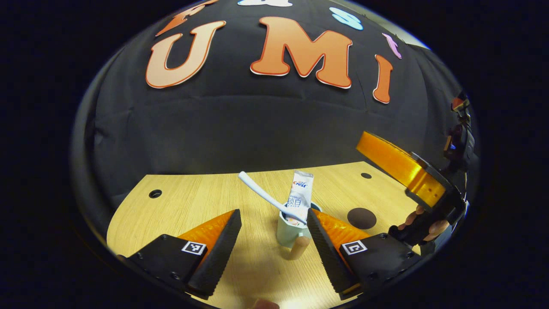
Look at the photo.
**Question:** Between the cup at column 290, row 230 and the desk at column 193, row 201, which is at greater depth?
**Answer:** desk

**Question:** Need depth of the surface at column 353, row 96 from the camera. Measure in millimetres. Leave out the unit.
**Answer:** 432

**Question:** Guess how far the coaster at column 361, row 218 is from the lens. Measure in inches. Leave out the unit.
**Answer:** 12.4

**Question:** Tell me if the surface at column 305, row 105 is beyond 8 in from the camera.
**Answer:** Yep

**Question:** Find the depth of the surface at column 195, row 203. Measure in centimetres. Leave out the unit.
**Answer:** 35.3

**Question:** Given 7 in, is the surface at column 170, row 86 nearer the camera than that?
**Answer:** Nope

